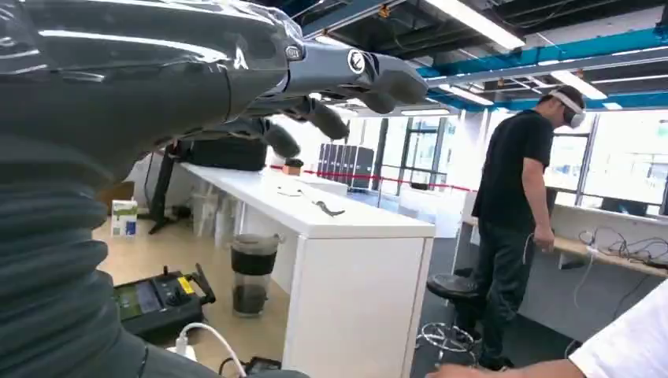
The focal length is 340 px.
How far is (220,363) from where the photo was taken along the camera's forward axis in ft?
1.59

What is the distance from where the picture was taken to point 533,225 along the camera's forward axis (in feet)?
5.54

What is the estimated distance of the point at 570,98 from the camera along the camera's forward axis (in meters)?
1.79

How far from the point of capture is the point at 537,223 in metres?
1.63
